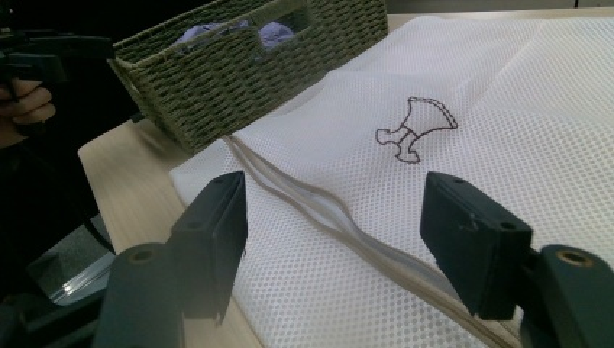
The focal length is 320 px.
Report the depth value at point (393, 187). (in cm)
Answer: 23.9 cm
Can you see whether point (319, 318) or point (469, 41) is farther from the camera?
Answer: Point (469, 41)
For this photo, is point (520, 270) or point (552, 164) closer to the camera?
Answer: Point (520, 270)
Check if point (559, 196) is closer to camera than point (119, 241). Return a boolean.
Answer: True
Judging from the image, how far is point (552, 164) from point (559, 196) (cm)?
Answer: 3.2 cm
